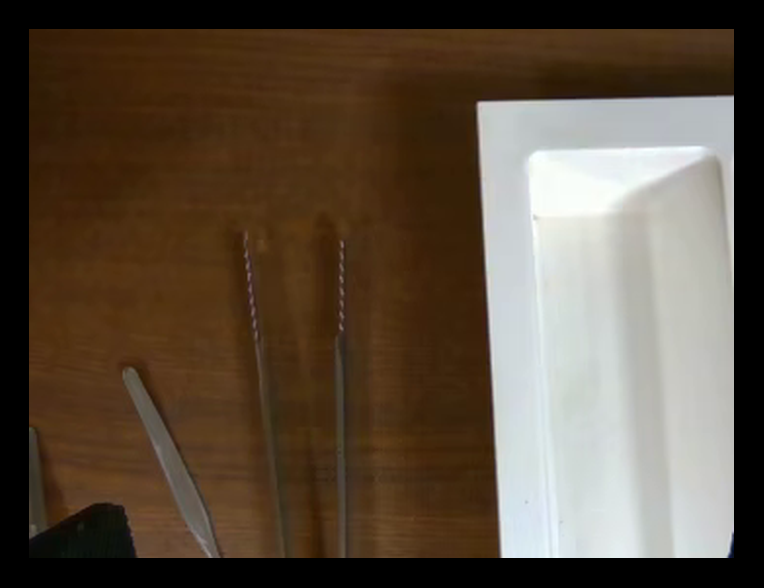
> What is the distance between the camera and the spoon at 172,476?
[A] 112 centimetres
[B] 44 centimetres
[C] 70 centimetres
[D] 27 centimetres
D
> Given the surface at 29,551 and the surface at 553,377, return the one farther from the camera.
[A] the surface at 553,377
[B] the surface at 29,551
A
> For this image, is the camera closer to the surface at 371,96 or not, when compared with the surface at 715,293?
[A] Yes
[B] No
B
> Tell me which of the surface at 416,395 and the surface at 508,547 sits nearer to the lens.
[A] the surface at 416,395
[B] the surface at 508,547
B
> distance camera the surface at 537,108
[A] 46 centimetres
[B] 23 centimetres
B
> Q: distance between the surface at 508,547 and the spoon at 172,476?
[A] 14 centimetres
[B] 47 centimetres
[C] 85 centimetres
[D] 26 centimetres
A
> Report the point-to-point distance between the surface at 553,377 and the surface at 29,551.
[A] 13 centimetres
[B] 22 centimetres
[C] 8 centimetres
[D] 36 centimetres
B
